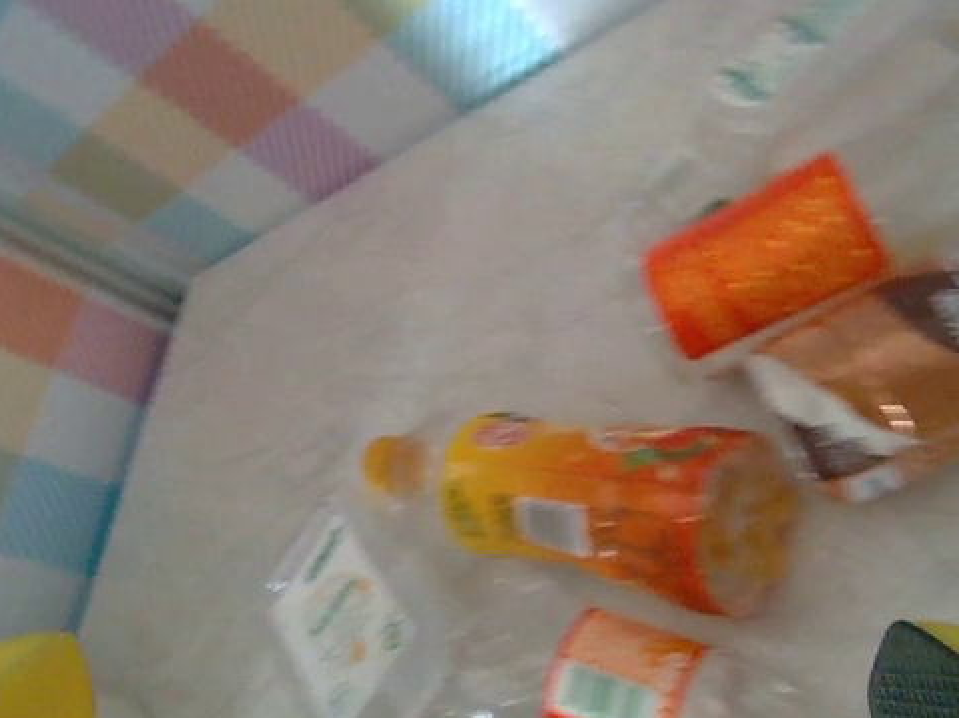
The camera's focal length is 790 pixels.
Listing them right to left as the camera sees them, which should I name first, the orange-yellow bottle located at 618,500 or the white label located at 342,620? the orange-yellow bottle
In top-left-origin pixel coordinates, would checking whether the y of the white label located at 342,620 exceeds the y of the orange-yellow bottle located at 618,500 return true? yes
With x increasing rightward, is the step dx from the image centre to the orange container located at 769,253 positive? yes
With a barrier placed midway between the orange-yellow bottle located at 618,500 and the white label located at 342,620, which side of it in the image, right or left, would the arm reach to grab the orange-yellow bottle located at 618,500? right
